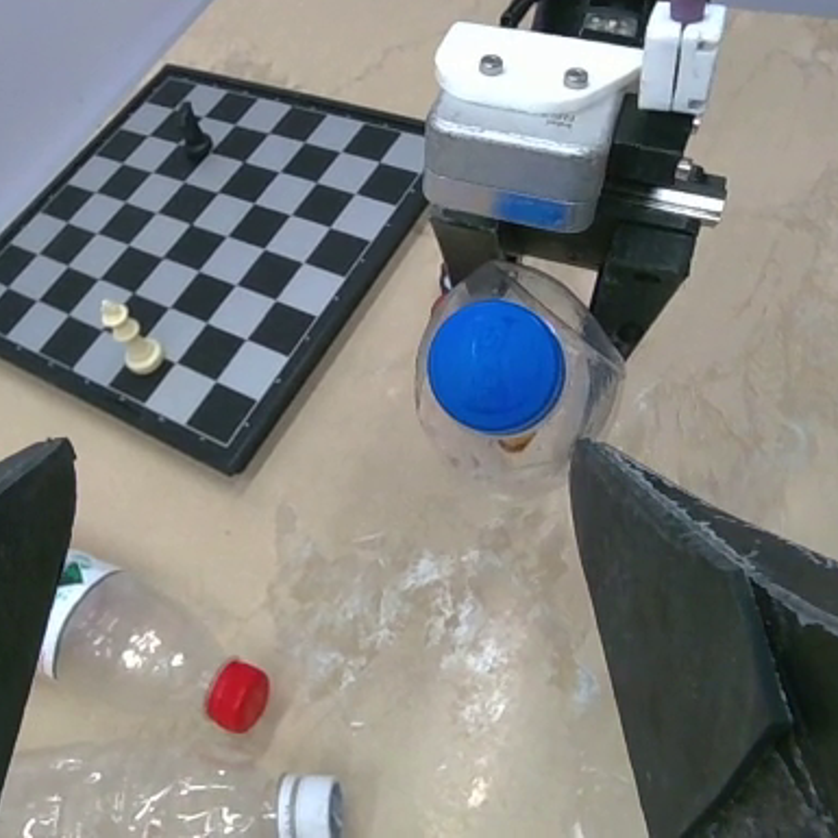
Query: If a robot mixed up left and right and fetched what it thought was the left one of the bottle at [122, 643] and the blue cap at [495, 368] in this image, which would it bring, the blue cap at [495, 368] or the bottle at [122, 643]?
Result: the blue cap
Query: Does a push to the right in the image carry the bottle at [122, 643] toward or away from the blue cap at [495, 368]?
Result: toward
